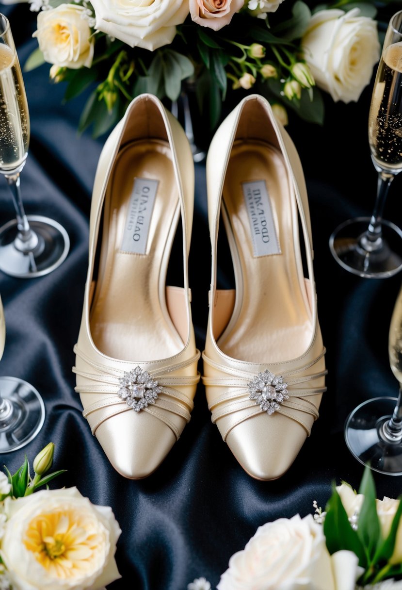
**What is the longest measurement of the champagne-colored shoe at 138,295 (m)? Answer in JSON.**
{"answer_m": 0.259}

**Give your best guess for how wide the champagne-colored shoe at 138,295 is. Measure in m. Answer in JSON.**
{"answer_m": 0.070}

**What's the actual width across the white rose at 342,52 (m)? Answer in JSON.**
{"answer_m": 0.064}

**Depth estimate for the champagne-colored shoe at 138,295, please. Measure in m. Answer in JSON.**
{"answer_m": 0.679}

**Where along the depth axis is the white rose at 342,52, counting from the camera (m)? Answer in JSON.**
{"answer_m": 0.668}

